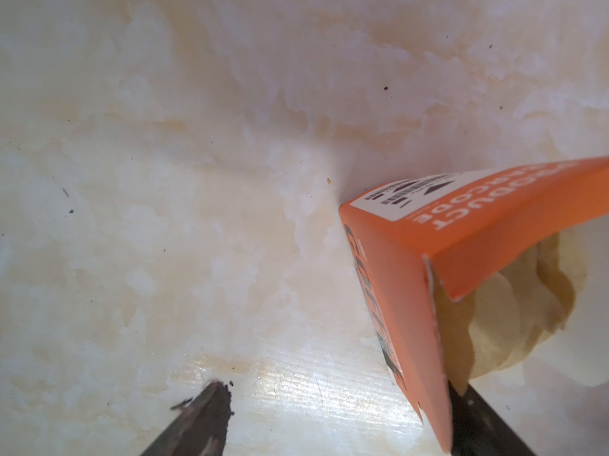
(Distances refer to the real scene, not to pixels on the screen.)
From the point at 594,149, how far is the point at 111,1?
0.275 m

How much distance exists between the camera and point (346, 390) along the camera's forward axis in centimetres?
18.7

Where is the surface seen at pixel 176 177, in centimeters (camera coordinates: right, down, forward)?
(-6.9, -2.6, 17.5)

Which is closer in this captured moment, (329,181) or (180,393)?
(329,181)

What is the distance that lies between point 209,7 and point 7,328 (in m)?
0.203

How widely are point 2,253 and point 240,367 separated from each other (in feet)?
0.473

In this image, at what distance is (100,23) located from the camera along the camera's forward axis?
0.546 ft

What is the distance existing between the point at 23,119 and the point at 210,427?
18.3 cm

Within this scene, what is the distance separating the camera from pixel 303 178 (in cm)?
17.1

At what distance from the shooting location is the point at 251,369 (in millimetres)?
188

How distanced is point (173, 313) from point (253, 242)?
62 mm

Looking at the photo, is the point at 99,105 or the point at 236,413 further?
the point at 236,413

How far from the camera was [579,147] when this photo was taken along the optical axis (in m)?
0.160

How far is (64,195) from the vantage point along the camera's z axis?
0.588 feet

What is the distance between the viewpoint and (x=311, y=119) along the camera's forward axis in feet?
0.548

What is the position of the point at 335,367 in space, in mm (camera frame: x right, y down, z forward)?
(20, 81, 185)

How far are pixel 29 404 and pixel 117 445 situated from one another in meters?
0.055

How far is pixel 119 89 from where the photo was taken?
0.559ft

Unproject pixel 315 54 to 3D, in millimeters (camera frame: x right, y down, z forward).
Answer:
(7, -87, 163)

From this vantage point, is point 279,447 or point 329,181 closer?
point 329,181

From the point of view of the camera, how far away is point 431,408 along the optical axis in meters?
0.083
